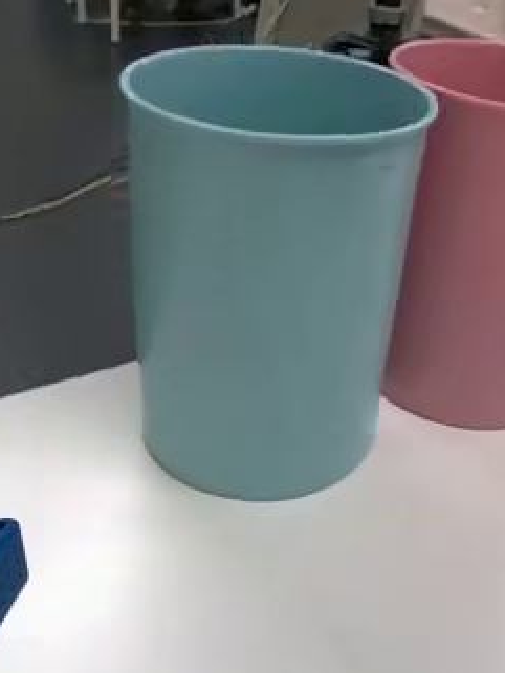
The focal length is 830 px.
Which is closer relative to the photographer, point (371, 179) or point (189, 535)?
point (371, 179)

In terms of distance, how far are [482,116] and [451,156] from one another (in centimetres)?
3.1

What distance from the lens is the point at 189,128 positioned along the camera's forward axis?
1.208ft

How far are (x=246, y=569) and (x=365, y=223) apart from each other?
191mm

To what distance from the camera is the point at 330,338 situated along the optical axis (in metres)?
0.426

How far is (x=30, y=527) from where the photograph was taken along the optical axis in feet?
1.520

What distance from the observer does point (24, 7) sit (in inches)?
212.83

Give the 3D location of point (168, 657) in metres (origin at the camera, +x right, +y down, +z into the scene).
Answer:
(-0.038, 0.148, 0.391)

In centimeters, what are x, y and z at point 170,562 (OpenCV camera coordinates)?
(-4.2, 11.8, 44.3)

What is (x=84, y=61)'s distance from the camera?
14.223 ft

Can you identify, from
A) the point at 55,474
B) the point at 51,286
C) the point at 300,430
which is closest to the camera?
the point at 300,430

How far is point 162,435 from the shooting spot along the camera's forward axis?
490 mm

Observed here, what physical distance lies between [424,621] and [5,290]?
2057 millimetres

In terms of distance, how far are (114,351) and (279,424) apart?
1673 millimetres

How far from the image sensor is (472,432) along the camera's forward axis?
540 millimetres

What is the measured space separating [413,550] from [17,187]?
267.6cm

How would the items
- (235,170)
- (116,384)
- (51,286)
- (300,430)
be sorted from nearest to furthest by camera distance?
(235,170) < (300,430) < (116,384) < (51,286)

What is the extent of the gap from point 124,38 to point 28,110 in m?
1.432

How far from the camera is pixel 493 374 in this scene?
51.9 centimetres

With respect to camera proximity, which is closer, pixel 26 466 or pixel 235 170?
pixel 235 170

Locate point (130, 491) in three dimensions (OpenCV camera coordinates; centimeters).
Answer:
(-6.9, 8.9, 48.9)

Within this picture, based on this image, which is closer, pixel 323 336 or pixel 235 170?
pixel 235 170

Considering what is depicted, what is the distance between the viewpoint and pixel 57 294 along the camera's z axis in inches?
90.41
